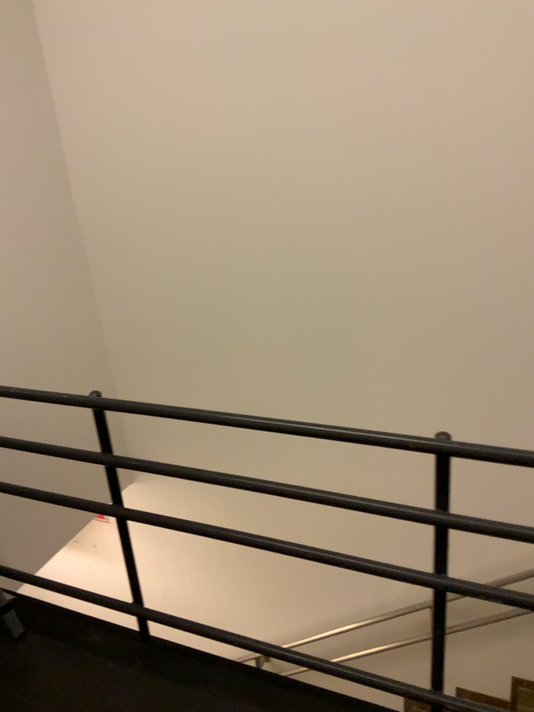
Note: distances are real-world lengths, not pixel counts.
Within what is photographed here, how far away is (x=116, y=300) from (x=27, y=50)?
46.9 inches

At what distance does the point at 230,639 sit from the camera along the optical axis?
1938mm

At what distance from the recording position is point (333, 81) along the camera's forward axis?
2.22 m

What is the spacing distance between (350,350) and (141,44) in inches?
62.3

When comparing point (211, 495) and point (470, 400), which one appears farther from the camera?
point (211, 495)

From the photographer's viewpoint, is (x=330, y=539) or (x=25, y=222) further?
(x=330, y=539)

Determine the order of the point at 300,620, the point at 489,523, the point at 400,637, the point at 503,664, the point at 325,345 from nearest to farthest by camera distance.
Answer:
the point at 489,523, the point at 325,345, the point at 503,664, the point at 400,637, the point at 300,620

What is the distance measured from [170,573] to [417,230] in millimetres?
2695

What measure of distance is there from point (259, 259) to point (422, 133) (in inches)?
34.1

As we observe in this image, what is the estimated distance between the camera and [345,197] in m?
2.38

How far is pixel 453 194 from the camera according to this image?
220cm

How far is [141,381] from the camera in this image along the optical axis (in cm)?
319

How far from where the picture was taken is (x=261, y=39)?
2.28 metres

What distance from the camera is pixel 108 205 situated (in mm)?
2857

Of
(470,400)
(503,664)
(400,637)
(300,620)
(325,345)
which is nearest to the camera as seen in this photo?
(470,400)

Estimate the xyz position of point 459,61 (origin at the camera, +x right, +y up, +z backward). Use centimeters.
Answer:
(67, 99, -203)

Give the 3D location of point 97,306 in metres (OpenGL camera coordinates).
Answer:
(-0.89, 0.22, -3.09)

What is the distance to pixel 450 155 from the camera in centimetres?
215

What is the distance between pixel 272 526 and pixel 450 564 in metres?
0.92

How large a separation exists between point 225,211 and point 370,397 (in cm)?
106

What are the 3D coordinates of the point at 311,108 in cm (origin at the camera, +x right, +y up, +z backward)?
(18, 94, -230)

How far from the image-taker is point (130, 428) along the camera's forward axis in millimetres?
2873
